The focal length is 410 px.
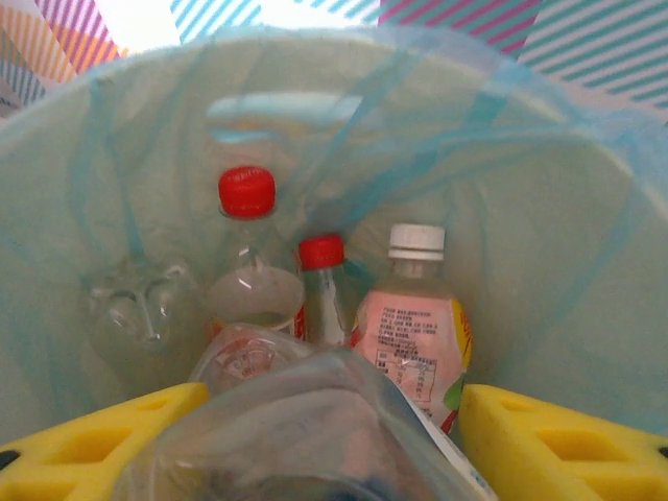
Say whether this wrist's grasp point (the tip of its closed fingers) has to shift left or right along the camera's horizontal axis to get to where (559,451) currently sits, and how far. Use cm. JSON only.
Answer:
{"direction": "right", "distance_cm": 3.8}

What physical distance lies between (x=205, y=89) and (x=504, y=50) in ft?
0.560

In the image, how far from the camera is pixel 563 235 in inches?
6.28

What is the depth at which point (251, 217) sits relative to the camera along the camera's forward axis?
221mm

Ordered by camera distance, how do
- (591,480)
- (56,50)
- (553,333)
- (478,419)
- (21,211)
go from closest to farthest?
(591,480) < (478,419) < (21,211) < (553,333) < (56,50)

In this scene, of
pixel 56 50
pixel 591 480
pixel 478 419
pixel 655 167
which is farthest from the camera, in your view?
pixel 56 50

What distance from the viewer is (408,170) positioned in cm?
20.4

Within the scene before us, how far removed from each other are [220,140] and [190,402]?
155mm

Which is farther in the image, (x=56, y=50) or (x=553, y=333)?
(x=56, y=50)

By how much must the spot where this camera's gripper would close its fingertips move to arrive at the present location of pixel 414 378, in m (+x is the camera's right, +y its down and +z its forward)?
(0.041, 0.027, 0.110)

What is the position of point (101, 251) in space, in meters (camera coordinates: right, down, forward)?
(-0.105, 0.000, 0.188)

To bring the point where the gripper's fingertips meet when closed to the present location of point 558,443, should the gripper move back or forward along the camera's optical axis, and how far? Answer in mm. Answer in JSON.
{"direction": "back", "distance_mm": 23}

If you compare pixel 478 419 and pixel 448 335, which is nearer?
pixel 478 419

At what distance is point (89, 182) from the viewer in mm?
171

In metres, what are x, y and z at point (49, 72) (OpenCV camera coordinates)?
(-0.334, -0.214, 0.485)

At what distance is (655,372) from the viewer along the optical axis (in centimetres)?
12.5

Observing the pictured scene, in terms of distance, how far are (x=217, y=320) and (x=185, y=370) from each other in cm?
3.2

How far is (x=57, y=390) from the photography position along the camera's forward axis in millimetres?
184

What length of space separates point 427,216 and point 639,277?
0.106 m

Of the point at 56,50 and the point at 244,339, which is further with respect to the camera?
the point at 56,50

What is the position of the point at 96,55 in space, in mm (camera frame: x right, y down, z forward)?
(-238, -201, 417)

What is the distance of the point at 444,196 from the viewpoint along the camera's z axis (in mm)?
204

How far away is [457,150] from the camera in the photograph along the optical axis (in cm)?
17.8

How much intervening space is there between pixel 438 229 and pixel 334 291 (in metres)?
0.080

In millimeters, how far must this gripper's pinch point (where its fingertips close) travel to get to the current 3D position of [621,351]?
109

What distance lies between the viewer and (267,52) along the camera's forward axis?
178 millimetres

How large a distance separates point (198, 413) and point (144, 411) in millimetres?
11
